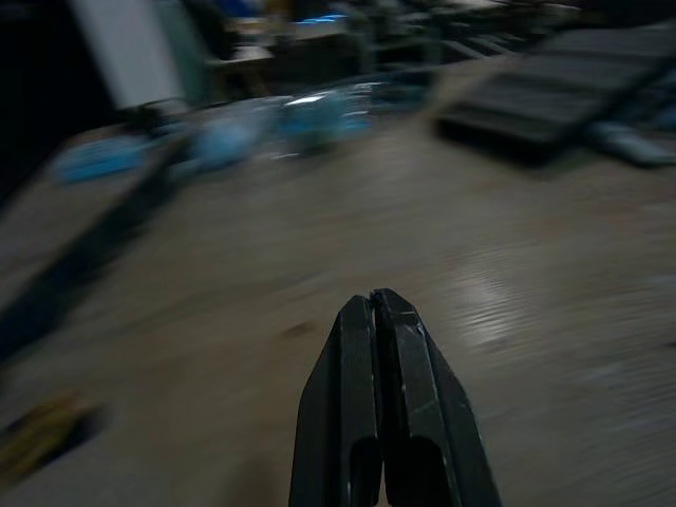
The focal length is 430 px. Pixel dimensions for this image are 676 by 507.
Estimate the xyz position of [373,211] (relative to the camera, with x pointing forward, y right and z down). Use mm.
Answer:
(336, 25, -31)

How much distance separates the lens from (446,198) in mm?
340

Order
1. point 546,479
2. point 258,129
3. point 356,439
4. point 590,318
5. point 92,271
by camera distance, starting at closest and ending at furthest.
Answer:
point 356,439 → point 546,479 → point 590,318 → point 92,271 → point 258,129

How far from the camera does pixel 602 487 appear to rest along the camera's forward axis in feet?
0.52

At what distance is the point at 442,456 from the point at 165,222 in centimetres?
34.8

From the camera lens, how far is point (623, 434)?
0.17 metres

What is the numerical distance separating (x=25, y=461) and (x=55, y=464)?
0.053ft

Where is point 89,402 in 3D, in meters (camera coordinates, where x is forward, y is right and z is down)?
(0.219, -0.127, 0.076)

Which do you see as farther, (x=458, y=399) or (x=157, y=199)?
(x=157, y=199)

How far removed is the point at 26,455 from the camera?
200 mm

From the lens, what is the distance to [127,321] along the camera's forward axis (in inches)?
10.52

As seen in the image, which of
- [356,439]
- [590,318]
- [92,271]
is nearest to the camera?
[356,439]

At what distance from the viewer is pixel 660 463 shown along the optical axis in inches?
6.42

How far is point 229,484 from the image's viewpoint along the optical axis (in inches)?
7.00

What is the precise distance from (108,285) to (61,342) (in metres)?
0.05

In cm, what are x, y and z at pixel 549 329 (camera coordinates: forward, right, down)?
(22.0, 10.6, 3.9)

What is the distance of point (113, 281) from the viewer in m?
0.30

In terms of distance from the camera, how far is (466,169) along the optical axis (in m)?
0.37

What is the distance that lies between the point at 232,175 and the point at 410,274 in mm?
236

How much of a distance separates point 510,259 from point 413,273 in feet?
0.20

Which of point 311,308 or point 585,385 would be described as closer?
point 585,385

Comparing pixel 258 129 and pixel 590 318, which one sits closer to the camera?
pixel 590 318

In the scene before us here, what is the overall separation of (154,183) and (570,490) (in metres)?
0.40
